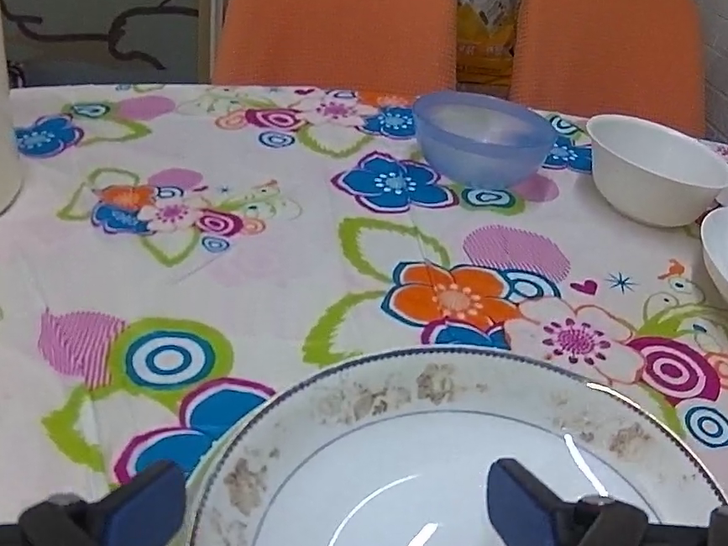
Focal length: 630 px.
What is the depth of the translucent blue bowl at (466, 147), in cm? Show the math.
Real span ≈ 8.5 cm
Edges: (416, 124), (545, 157)
Span in the image = √((545 - 416)² + (157 - 124)²) = 133 px
Depth = focal length × real span / span in the image = 630 × 8.5 / 133 = 40.3 cm
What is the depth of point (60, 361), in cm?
25.1
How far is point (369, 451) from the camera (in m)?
0.22
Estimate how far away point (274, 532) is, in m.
0.19
